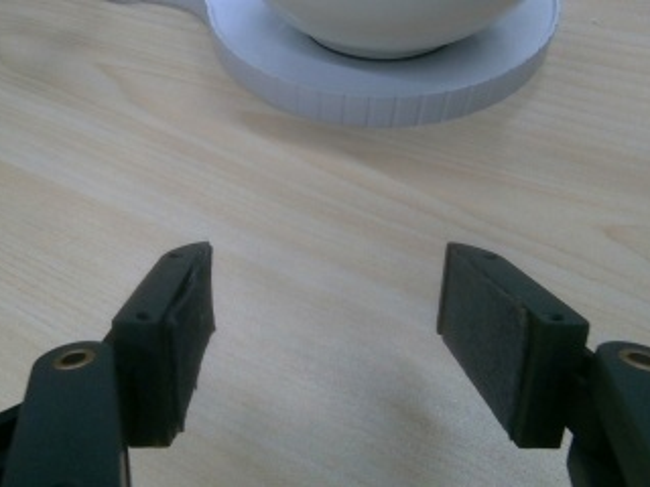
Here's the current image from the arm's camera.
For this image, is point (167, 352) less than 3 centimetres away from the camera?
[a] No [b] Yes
a
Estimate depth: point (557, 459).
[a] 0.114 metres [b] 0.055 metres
a
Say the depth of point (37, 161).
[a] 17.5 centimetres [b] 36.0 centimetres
a
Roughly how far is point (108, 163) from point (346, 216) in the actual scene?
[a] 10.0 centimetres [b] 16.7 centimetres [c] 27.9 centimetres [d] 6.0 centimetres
a
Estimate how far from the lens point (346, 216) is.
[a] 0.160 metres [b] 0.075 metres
a
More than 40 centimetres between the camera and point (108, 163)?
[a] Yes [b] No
b
